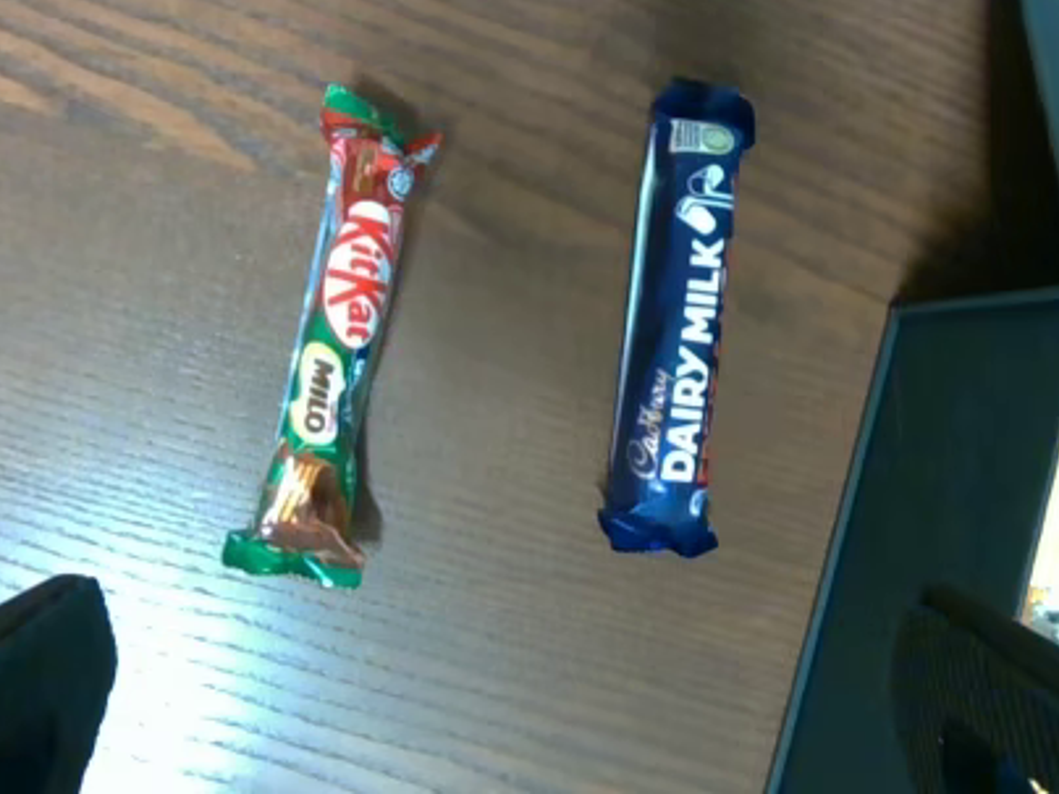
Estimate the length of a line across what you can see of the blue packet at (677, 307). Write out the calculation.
True size ≈ 14.2 cm
Endpoints: (656, 548), (698, 81)
Size in the image = √((698 - 656)² + (548 - 81)²) = 469 px
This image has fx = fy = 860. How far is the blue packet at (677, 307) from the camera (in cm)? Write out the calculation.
Distance from the camera = focal length · true size / size in the image = 860 · 14.2 / 469 = 26.0 cm
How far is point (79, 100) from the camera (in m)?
0.26
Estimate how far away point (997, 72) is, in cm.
29.9
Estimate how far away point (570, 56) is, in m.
0.28
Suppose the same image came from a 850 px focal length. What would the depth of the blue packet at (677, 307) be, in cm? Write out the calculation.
Distance from the camera = focal length · true size / size in the image = 850 · 14.2 / 469 = 25.7 cm
